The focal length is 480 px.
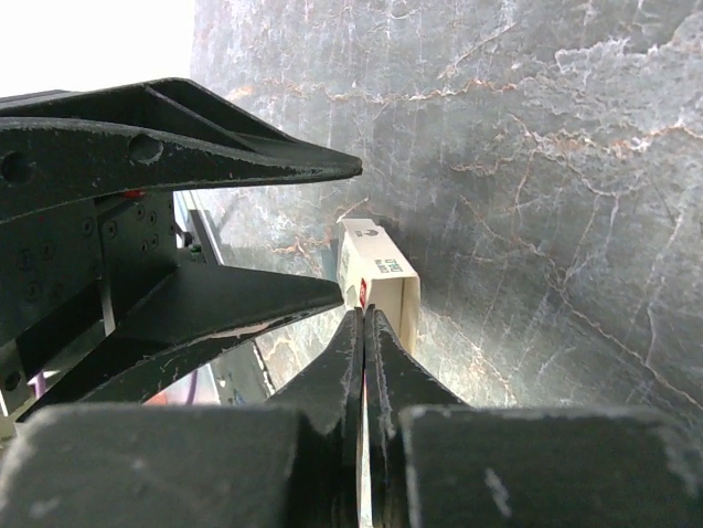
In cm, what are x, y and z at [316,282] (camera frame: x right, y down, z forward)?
(-1.5, 0.8, 21.2)

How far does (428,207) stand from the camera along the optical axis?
0.175 metres

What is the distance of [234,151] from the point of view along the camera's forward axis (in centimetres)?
15.3

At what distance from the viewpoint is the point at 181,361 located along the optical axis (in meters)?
0.174

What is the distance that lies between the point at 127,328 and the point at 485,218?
0.432 feet

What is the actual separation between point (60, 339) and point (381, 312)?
0.114 m

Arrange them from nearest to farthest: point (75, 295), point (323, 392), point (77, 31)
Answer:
point (323, 392) < point (75, 295) < point (77, 31)

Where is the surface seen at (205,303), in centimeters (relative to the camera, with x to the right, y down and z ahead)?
(-5.8, 1.6, 19.2)

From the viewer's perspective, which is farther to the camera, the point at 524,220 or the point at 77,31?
the point at 77,31

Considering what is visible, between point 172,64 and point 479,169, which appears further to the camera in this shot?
point 172,64

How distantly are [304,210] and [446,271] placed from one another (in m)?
0.135

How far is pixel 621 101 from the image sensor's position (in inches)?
4.26

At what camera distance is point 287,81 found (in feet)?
0.995

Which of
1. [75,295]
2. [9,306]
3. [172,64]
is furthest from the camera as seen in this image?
[172,64]

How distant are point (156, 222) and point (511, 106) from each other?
0.142m

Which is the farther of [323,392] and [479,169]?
[479,169]

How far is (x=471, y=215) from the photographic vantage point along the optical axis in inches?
6.09

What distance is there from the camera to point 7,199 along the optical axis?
109 mm

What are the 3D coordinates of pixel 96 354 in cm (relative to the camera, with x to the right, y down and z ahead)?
(-8.5, 3.0, 16.3)

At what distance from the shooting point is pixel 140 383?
0.538 feet

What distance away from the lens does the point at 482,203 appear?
0.491 ft

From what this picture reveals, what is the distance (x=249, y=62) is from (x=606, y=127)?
0.323 m

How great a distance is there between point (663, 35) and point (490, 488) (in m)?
0.111
